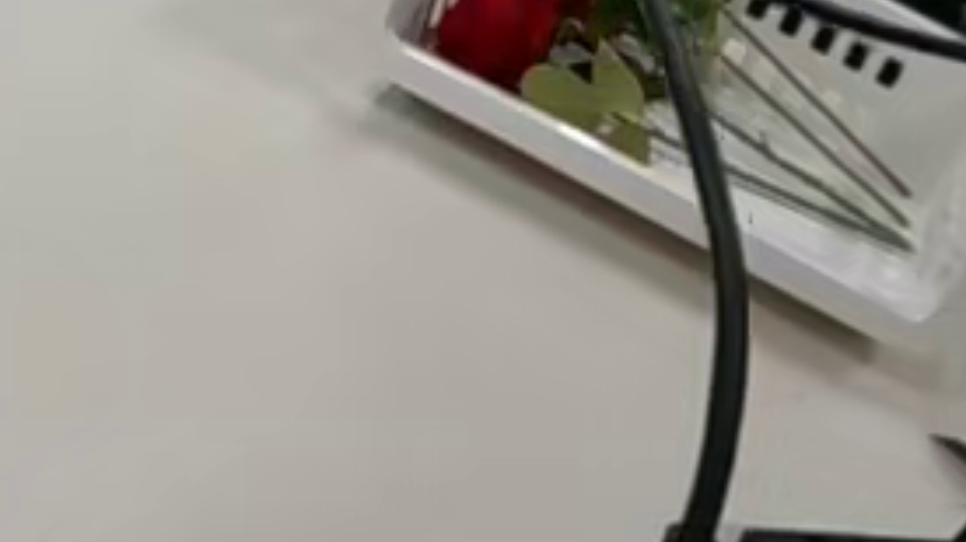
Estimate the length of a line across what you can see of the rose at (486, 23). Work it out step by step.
Physical size ≈ 5.7 cm
Edges: (455, 4), (541, 57)
Apparent size = √((541 − 455)² + (57 − 4)²) = 101 px
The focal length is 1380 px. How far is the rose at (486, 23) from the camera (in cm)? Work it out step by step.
Depth = focal length × physical size / apparent size = 1380 × 5.7 / 101 = 77.9 cm
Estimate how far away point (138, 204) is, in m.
0.59
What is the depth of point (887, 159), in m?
0.94
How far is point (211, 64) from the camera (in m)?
0.72
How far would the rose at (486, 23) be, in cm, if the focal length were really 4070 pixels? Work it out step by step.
Depth = focal length × physical size / apparent size = 4070 × 5.7 / 101 = 229.7 cm
